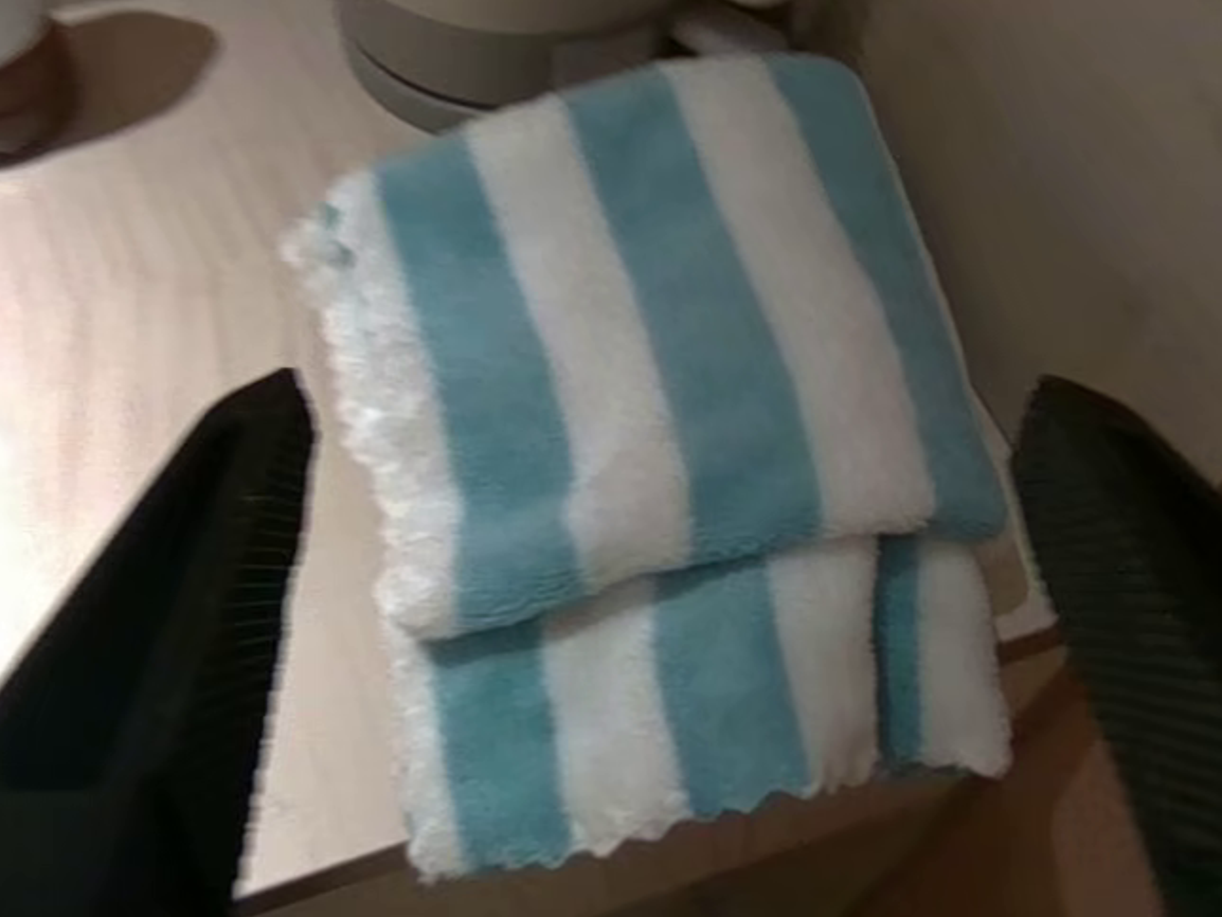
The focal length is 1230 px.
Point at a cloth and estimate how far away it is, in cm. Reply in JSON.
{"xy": [664, 402], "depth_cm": 29.7}
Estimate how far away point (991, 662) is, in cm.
30.8
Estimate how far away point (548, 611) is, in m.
0.303
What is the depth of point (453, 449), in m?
0.300
